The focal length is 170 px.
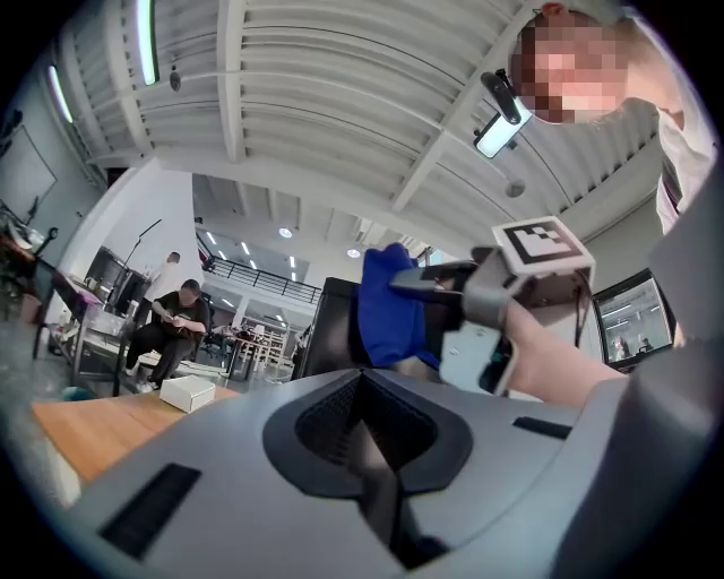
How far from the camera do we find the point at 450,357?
11.1cm

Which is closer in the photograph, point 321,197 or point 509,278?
point 509,278

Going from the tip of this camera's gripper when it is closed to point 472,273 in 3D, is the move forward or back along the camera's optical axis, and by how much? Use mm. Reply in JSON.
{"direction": "forward", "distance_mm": 22}

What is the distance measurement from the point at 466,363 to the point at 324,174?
2126mm

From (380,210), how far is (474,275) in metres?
1.884

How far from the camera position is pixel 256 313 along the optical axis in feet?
16.457

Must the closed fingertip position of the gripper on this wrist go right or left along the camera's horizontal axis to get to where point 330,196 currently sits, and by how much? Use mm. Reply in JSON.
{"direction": "left", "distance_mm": 327}

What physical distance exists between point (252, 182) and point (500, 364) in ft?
7.595

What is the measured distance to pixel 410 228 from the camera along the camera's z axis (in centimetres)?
193.7

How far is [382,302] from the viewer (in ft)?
0.619

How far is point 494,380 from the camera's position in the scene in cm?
9.1

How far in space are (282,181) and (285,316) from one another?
4558 mm

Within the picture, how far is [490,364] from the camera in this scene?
0.311 ft

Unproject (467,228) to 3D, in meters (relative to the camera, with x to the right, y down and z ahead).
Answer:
(1.464, -0.788, 2.058)

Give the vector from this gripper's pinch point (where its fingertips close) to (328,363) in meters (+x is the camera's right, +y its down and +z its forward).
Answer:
(-0.052, 0.053, 0.110)

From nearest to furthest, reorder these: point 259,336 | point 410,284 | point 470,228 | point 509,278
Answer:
1. point 509,278
2. point 410,284
3. point 470,228
4. point 259,336

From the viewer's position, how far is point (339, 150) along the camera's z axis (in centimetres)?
145.2

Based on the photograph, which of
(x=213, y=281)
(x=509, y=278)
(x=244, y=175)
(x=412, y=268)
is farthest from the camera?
(x=213, y=281)

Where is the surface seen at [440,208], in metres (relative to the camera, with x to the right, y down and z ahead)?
(0.979, -0.957, 1.884)

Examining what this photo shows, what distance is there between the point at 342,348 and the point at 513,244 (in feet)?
0.748

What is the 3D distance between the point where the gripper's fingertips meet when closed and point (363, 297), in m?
0.095

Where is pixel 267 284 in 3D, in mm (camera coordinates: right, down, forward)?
(-2964, -63, 5047)

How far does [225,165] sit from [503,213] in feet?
11.052

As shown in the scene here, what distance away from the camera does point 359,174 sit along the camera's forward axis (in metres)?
1.681

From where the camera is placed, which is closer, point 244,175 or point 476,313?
point 476,313

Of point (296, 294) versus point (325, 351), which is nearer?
point (325, 351)

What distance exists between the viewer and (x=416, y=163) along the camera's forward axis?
1369 millimetres
